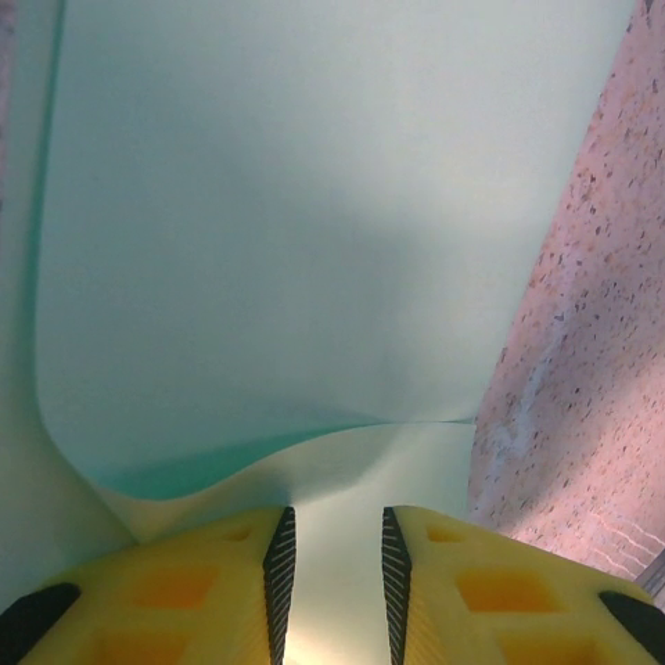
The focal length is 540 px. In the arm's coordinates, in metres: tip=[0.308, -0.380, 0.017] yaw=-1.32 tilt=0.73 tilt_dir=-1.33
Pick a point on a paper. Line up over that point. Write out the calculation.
Paper: at (302, 208)
Where the gripper would land: (308, 504)
Error right in the picture ≈ 0.000 m
Error up in the picture ≈ 0.055 m
Picture right, in the arm's axes = (cos(yaw), sin(yaw)) = (cos(-1.32), sin(-1.32)) = (0.248, -0.969)
Picture up, in the arm's axes = (-sin(yaw), cos(yaw)) = (0.969, 0.248)
Move = error right * picture right + error up * picture up = 0.000 * (0.248, -0.969) + 0.055 * (0.969, 0.248) = (0.053, 0.014) m
New position = tip + move = (0.308, -0.380) + (0.053, 0.014) = (0.361, -0.366) m
Length of the move = sqrt(0.053^2 + 0.014^2) = 0.055 m
Lined up to begin with (within 0.02 m)? 0.055 >= 0.02, so no
